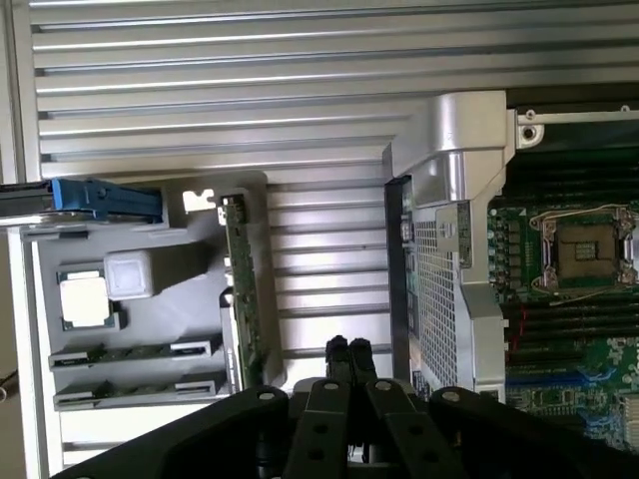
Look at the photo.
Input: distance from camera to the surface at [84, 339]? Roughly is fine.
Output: 36 cm
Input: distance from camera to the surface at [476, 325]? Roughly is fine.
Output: 21 cm
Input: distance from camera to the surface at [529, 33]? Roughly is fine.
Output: 36 cm
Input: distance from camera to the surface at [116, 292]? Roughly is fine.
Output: 23 cm
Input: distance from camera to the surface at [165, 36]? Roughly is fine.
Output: 36 cm
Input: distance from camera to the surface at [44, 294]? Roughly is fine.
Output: 36 cm
